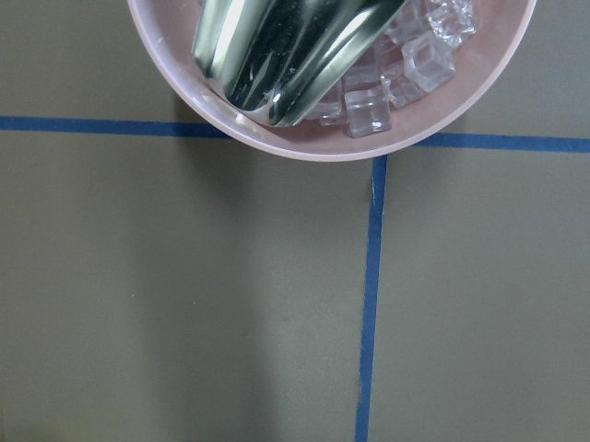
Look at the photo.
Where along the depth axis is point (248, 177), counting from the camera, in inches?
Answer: Depth: 12.3 in.
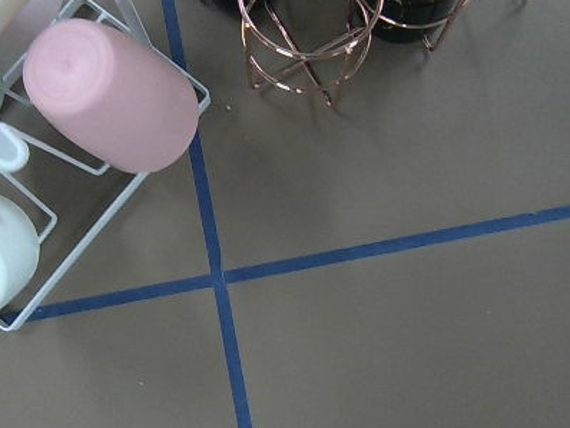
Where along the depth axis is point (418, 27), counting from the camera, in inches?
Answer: Depth: 18.1 in.
